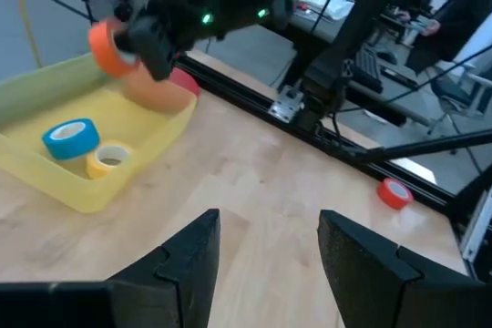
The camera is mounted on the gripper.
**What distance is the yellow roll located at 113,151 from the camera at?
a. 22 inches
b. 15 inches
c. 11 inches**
b.

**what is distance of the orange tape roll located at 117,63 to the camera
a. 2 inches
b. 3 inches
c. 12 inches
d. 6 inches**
c.

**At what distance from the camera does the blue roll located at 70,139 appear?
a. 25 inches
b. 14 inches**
b.

